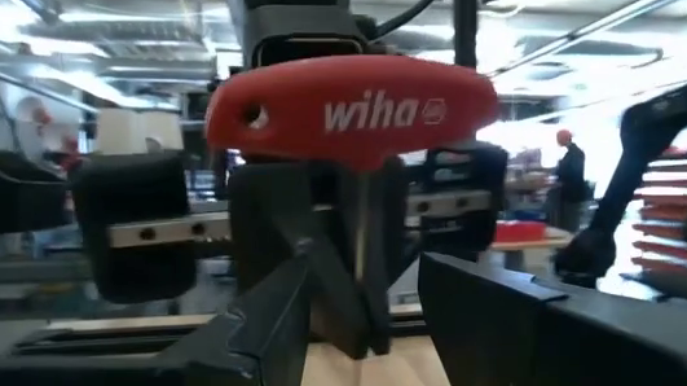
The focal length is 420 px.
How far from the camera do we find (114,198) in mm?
167

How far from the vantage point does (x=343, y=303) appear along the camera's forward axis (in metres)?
0.126

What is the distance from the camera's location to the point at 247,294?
7.8 cm

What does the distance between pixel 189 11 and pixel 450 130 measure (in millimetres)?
4871

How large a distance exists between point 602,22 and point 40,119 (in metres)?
4.677

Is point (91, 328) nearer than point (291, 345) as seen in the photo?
No

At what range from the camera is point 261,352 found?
60mm

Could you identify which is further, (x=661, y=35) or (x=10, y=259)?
(x=661, y=35)

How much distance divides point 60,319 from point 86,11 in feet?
11.311

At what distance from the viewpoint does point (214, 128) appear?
0.314 feet

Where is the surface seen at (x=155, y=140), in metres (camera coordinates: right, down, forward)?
(-1.045, -0.291, 2.308)

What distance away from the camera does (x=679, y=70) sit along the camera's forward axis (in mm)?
4104

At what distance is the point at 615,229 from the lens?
0.779m

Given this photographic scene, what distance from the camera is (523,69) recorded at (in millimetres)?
4601

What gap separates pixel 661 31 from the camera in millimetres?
4189

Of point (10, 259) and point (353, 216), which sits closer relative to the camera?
point (353, 216)

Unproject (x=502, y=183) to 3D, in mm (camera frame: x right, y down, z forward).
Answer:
(77, -5, 205)

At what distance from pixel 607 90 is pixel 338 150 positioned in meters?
5.385

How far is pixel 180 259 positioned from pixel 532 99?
521.9 centimetres

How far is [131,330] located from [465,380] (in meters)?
0.781

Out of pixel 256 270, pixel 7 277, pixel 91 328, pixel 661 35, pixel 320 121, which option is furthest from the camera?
pixel 661 35

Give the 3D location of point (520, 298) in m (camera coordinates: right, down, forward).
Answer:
(0.029, 0.017, 0.069)

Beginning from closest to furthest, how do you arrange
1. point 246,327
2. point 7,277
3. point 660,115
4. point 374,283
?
point 246,327 < point 374,283 < point 660,115 < point 7,277
